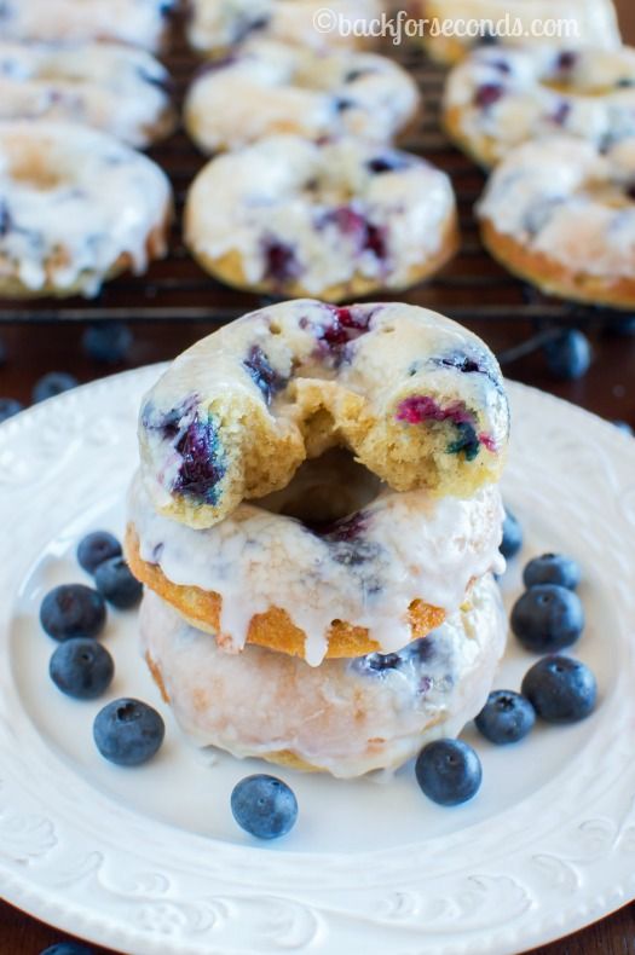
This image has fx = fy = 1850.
- Give your best guess for how wide the stack of donut @ (322, 532) is. Measure in cm.
- 7cm
- Does the fresh blueberry on plate @ (560, 689) measure less than 3cm from side to side? (yes/no)
- yes
